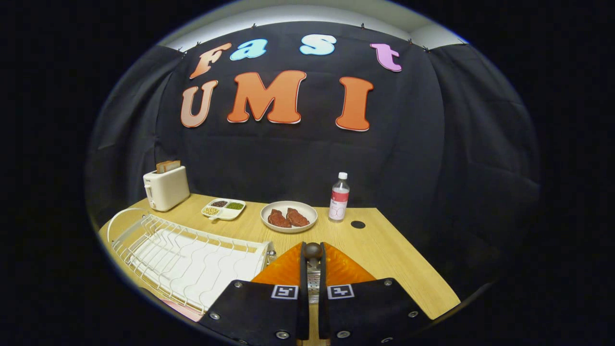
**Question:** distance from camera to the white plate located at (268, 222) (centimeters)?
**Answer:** Roughly 44.9 cm from the viewpoint.

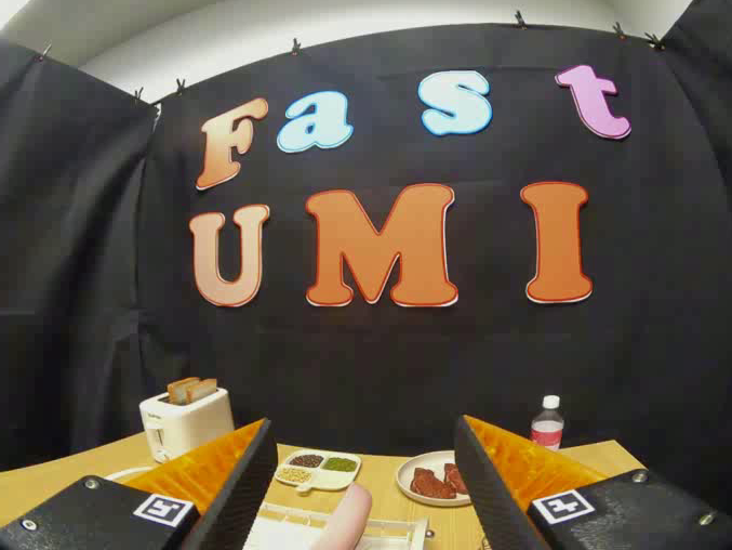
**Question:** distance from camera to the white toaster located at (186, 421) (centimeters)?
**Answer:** Roughly 51.2 cm from the viewpoint.

